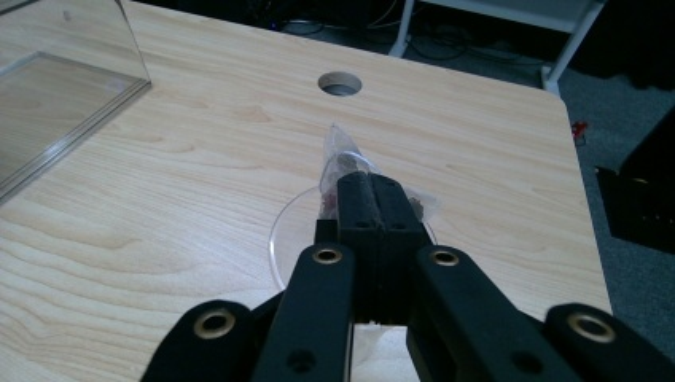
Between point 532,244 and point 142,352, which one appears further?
point 532,244

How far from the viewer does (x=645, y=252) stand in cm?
110.9

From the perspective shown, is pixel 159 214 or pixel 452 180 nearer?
pixel 159 214

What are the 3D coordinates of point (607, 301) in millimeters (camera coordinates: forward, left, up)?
(237, -187, -77)

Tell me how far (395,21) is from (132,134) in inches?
69.33

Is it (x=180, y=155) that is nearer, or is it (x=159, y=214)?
(x=159, y=214)

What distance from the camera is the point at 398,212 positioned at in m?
0.091

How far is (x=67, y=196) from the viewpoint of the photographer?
0.865 feet

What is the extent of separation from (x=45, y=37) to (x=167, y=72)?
0.443ft

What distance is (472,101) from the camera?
1.264 feet

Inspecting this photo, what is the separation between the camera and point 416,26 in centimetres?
197.1

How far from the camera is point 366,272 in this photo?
3.24 inches

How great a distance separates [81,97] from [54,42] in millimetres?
47

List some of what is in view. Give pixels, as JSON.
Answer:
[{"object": "clear round dish", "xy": [287, 231]}, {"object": "small clear packet", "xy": [341, 156]}]

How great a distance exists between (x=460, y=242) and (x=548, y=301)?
68mm

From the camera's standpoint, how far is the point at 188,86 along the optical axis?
36.7 cm

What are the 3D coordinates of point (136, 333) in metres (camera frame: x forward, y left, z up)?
(0.203, 0.118, -0.084)

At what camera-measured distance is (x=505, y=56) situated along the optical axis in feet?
6.038
